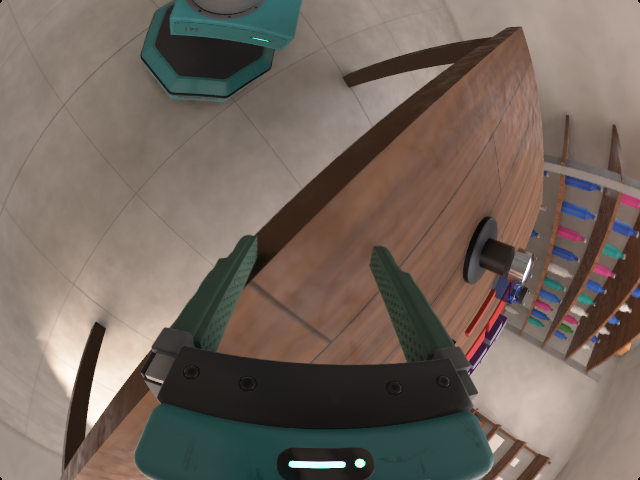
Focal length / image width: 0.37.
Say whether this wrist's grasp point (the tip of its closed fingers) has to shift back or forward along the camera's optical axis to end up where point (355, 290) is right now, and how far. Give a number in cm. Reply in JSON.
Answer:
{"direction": "forward", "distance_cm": 4.0}

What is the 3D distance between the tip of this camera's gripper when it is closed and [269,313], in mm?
57

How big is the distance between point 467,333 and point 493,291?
7.5 cm

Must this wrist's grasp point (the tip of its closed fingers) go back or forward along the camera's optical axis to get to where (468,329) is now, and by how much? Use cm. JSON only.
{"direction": "forward", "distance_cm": 10.6}

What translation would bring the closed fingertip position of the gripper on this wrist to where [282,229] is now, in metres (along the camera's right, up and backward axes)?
(-0.024, 0.016, -0.008)

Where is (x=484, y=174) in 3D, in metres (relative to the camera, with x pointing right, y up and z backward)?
(0.242, 0.096, -0.286)

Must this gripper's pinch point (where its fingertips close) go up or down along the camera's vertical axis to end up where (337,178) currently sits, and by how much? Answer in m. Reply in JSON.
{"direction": "up", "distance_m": 0.056}

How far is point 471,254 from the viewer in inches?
12.19

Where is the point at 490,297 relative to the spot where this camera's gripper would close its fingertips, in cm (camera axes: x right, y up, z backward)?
(25.2, -7.6, -11.4)

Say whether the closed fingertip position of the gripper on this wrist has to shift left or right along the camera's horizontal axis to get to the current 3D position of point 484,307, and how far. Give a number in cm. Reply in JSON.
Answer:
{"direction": "right", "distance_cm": 23.9}

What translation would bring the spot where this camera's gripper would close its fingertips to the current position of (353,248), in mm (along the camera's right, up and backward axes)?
(30, 1, -23)

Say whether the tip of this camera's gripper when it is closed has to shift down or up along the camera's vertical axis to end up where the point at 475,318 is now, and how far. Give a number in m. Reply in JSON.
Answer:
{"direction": "down", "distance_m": 0.103}

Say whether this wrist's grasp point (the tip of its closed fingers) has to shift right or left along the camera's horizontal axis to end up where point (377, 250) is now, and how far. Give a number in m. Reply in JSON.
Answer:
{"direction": "right", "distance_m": 0.042}

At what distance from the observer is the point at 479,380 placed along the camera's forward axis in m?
2.86

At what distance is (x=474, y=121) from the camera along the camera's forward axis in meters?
0.24

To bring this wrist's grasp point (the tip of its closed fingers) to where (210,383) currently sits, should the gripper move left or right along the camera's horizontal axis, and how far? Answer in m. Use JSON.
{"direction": "left", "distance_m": 0.023}

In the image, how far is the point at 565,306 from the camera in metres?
1.65

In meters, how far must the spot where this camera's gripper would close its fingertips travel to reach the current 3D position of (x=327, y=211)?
0.03
